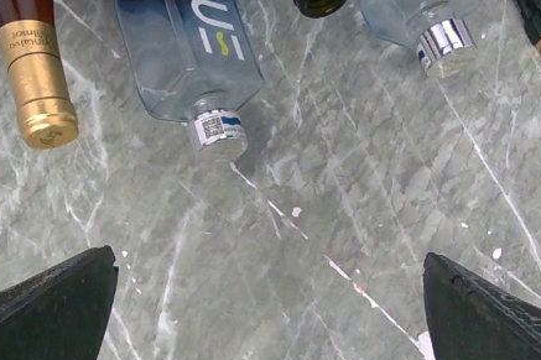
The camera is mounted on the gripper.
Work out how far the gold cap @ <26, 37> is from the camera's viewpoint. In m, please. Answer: 0.275 meters
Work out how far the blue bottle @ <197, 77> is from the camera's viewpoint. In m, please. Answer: 0.310 meters
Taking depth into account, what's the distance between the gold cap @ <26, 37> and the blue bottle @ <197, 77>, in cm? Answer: 9.1 centimeters
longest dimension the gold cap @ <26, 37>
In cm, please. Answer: 6.7 centimeters
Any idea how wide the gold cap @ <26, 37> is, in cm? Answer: 2.6 centimeters
